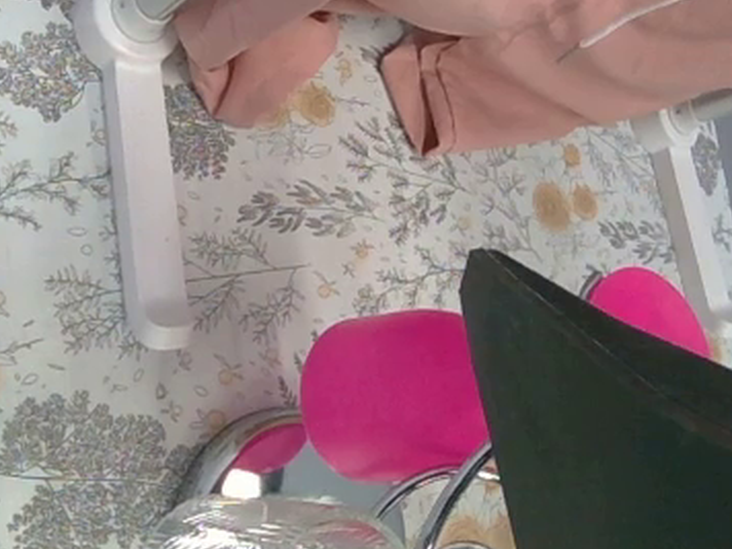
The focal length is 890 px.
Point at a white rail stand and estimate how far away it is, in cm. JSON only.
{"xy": [124, 40], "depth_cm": 49.4}
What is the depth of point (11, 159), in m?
0.47
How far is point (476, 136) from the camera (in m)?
0.64
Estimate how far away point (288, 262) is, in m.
0.54
